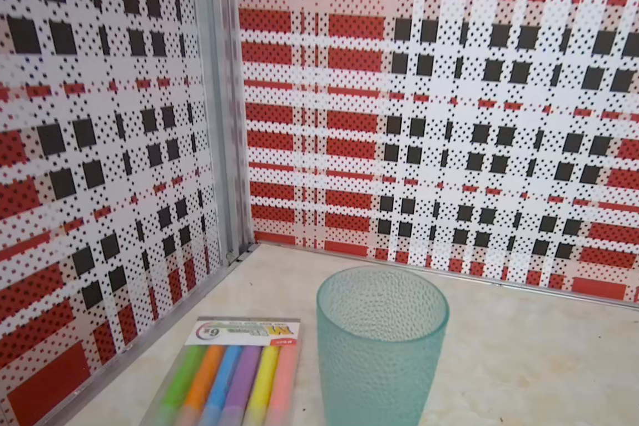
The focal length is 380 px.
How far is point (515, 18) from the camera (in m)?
0.42
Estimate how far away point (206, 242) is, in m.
0.54
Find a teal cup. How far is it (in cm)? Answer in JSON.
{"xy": [397, 342], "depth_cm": 19.1}
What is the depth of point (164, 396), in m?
0.28
